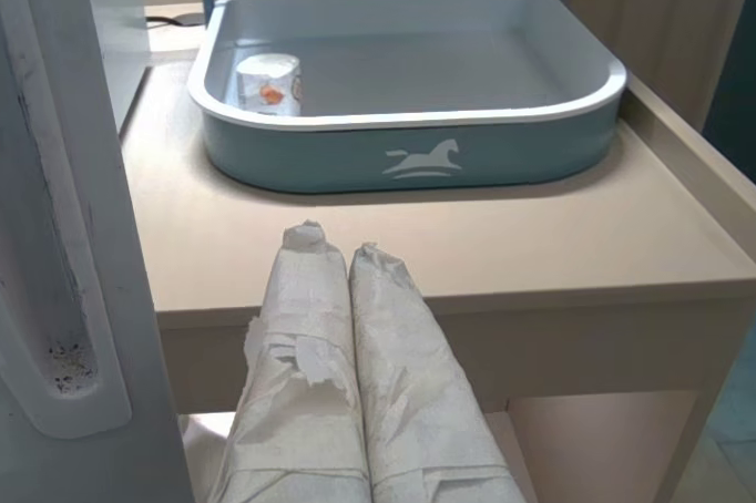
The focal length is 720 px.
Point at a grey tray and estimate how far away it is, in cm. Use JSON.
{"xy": [465, 84], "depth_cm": 69.7}
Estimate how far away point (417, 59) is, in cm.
74.6
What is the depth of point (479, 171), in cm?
53.2
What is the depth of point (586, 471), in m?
0.740
